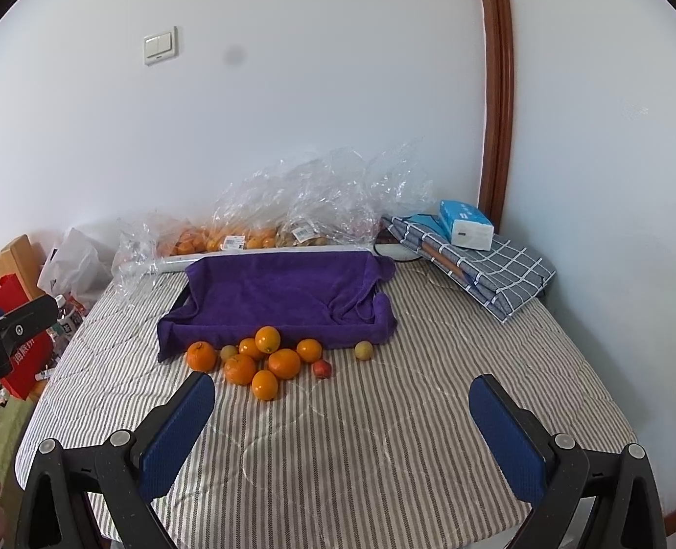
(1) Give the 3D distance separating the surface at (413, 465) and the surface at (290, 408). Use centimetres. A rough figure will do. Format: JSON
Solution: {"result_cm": 15}
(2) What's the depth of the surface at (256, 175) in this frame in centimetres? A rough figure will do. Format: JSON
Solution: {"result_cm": 64}
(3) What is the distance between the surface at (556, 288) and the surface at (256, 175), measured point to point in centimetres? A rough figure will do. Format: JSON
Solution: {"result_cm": 71}
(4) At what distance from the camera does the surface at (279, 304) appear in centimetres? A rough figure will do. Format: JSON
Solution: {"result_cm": 47}
